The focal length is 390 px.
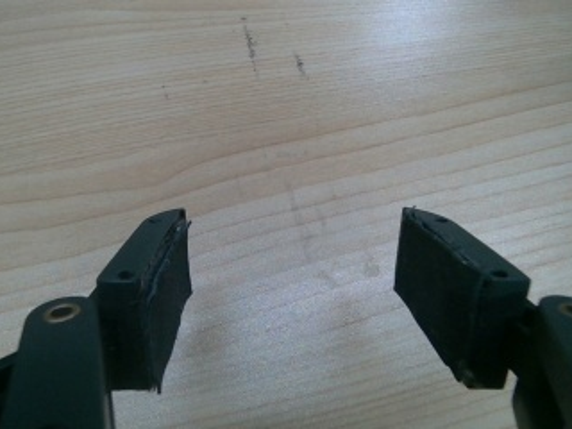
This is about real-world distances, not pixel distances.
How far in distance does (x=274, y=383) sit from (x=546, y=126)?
158mm

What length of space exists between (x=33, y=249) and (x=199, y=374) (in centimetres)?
7.8

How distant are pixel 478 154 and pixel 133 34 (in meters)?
0.170

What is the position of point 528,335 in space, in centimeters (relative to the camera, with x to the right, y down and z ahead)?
(4.2, 2.1, 7.1)

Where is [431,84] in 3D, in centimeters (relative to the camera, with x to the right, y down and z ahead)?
(6.7, -6.0, 18.5)

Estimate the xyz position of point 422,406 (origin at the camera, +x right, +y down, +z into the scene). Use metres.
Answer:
(0.042, 0.060, 0.124)

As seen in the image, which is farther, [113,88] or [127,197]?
[113,88]

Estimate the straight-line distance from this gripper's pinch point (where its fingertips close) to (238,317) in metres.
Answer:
0.037

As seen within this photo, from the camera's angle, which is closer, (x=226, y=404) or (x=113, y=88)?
(x=226, y=404)

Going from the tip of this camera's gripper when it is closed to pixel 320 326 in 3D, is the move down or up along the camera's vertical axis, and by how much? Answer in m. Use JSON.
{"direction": "down", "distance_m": 0.030}

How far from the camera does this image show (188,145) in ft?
0.529

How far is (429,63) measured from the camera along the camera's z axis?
0.626 feet

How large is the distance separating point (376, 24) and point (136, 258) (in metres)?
0.181

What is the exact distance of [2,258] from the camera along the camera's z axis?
135 mm

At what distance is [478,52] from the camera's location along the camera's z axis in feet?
0.642

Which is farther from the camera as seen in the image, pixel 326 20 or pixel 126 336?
pixel 326 20

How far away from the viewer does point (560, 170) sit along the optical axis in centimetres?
16.7

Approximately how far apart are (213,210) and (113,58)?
9.7 centimetres

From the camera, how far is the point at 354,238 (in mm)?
148

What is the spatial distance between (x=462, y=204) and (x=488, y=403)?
7.1 cm

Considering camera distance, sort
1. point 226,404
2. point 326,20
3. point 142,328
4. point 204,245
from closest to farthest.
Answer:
point 142,328
point 226,404
point 204,245
point 326,20

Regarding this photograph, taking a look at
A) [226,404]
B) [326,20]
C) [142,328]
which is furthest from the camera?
[326,20]

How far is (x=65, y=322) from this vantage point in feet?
0.201

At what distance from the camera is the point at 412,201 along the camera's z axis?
0.157m

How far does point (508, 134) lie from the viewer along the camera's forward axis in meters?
0.174

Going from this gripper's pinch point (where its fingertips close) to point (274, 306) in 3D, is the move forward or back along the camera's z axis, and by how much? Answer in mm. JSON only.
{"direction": "forward", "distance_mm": 21}

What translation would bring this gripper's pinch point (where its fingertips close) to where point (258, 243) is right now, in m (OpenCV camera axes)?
(-0.011, 0.003, 0.031)
